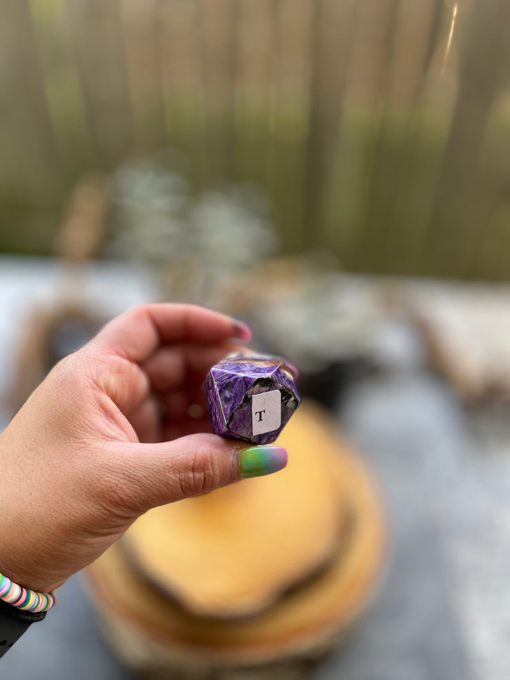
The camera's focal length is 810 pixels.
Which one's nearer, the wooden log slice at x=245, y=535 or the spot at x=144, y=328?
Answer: That would be the spot at x=144, y=328.
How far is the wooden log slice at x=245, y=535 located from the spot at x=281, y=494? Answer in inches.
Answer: My estimate is 2.5 in.
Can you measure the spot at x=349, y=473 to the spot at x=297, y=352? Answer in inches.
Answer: My estimate is 8.5 in.
